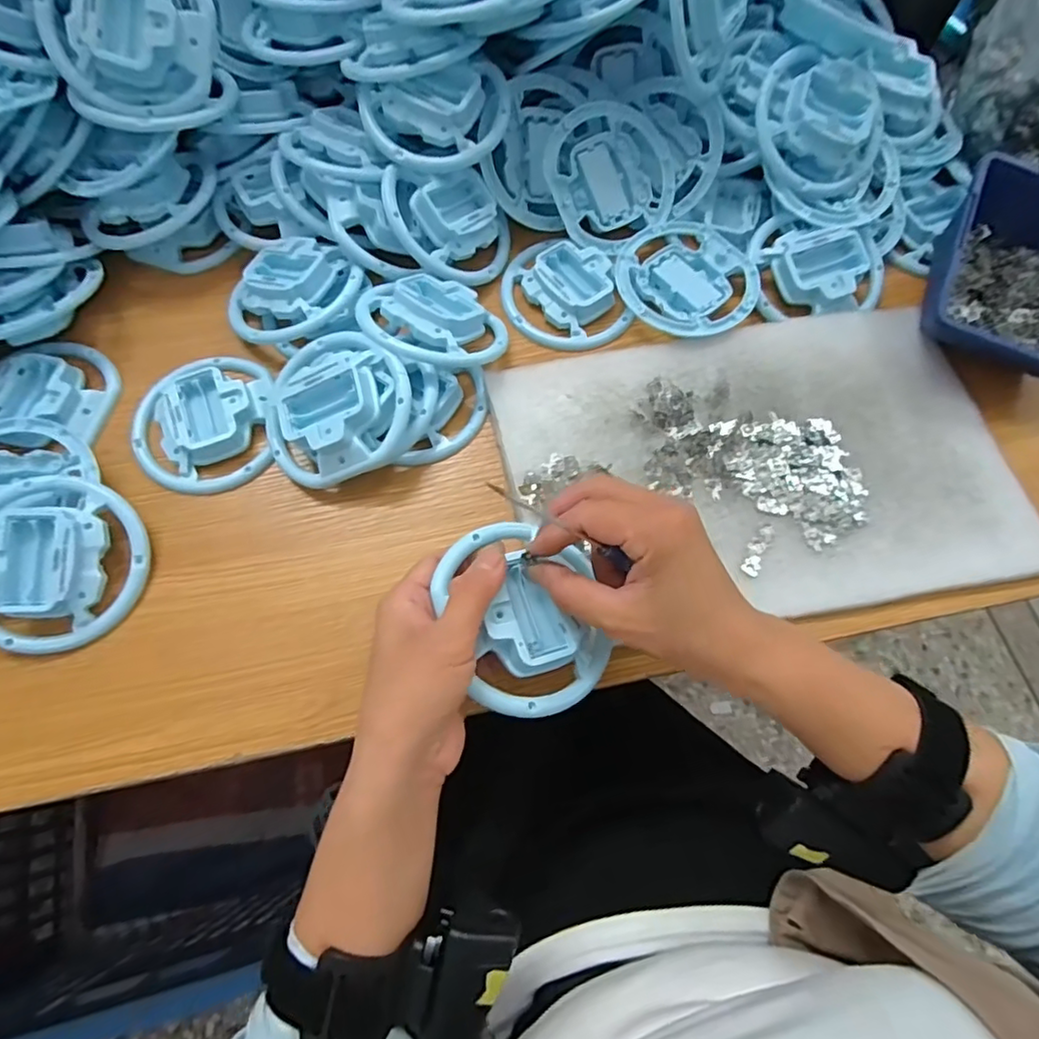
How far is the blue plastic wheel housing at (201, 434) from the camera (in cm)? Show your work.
Edges: (131, 426), (265, 426)
Actual span ≈ 9.1 cm
Span in the image = 265 - 131 = 134 px
Focal length ≈ 580 px
Depth = focal length · actual span / span in the image = 580 · 9.1 / 134 = 39.4 cm
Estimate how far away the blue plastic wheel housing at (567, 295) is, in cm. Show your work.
Edges: (505, 313), (632, 314)
Actual span ≈ 9.7 cm
Span in the image = √((632 - 505)² + (314 - 313)²) = 127 px
Depth = focal length · actual span / span in the image = 580 · 9.7 / 127 = 44.3 cm
